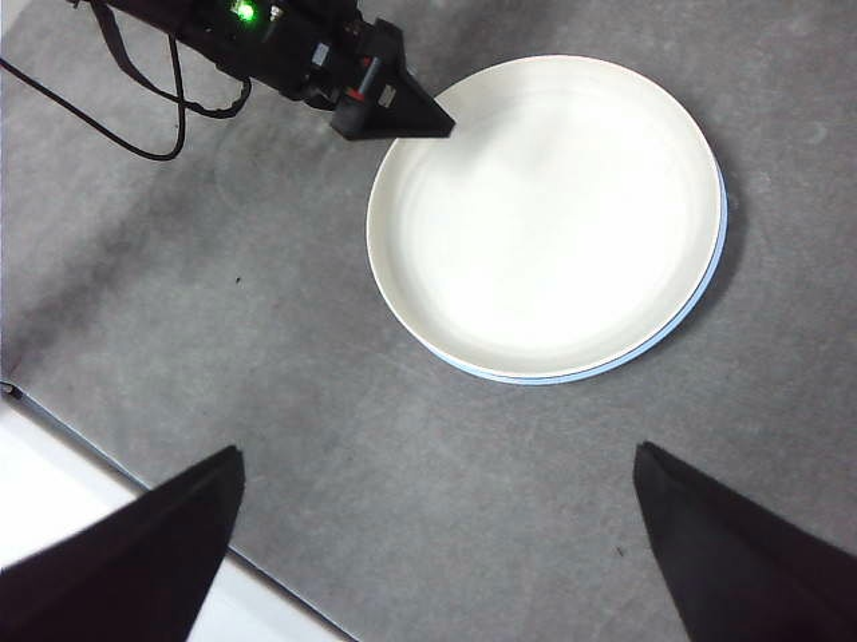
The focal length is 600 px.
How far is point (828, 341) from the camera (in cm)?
30.7
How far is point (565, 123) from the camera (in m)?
0.39
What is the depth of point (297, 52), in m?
0.32
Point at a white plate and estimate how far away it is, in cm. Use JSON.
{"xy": [548, 214], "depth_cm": 37.7}
